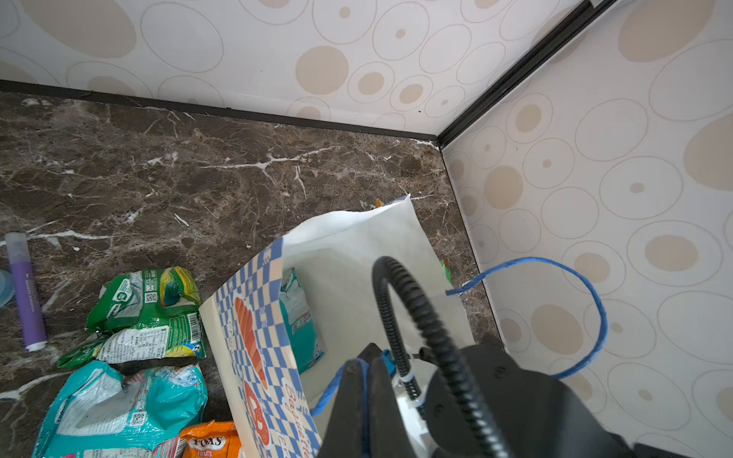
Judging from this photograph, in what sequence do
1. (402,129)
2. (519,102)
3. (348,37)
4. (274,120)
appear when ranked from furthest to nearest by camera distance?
(402,129)
(519,102)
(274,120)
(348,37)

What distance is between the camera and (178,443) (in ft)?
0.974

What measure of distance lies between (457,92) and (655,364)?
64.4 centimetres

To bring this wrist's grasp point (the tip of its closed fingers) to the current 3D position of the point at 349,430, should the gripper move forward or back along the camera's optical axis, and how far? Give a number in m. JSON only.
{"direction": "back", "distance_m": 0.032}

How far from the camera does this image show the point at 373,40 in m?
0.465

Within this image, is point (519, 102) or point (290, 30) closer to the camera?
point (290, 30)

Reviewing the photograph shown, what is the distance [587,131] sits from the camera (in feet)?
1.680

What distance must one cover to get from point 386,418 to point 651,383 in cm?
68.4

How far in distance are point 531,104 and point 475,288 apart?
42.9 cm

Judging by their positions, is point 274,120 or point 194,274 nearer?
point 194,274

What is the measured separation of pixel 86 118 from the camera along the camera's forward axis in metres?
0.384

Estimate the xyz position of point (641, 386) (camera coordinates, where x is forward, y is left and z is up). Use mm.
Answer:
(472, -515, -271)

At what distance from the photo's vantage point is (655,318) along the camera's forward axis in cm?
45.1

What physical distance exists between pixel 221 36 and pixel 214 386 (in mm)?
488

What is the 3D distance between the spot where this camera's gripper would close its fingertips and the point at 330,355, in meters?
0.360

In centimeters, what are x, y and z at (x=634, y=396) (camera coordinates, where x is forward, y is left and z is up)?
(48.2, -51.2, -29.5)

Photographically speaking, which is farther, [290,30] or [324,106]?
[324,106]

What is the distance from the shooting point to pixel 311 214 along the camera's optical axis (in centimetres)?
50.4

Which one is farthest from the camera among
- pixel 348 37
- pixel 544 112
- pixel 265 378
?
pixel 544 112

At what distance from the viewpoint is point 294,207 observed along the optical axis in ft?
1.611

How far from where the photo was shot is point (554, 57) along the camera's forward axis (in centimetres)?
55.2

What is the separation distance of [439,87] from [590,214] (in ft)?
1.355

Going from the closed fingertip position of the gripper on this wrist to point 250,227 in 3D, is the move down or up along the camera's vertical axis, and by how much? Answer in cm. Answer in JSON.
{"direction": "up", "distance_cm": 5.4}

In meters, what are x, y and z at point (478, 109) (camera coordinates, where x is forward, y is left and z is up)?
(0.688, -0.309, 0.301)

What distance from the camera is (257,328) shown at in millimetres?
175

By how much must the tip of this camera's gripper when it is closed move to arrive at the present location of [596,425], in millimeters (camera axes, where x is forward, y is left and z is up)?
(21, -106, -32)

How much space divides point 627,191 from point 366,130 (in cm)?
53.4
